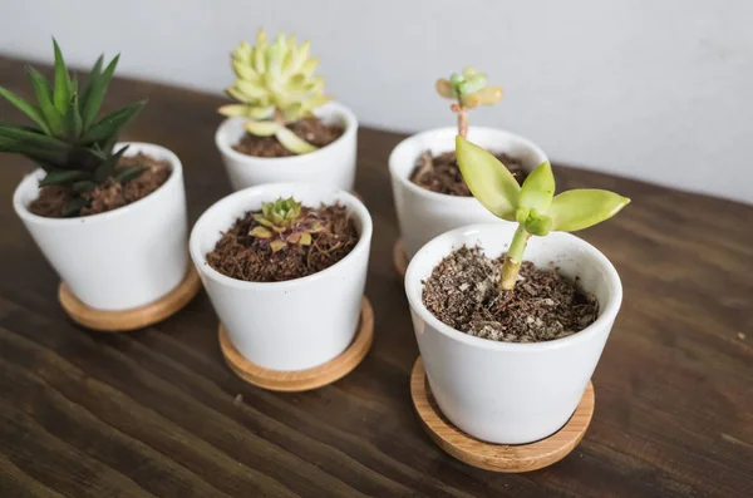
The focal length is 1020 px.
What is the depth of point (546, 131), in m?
0.555
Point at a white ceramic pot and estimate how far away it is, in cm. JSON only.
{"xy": [511, 369], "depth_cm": 35.5}
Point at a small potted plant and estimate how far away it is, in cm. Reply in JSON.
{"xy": [513, 302], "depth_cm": 38.4}
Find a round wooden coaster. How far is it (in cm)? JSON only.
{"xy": [497, 450], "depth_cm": 38.5}
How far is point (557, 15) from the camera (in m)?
0.506
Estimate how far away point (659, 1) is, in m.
0.476
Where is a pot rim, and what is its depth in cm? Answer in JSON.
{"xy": [513, 346], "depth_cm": 35.0}
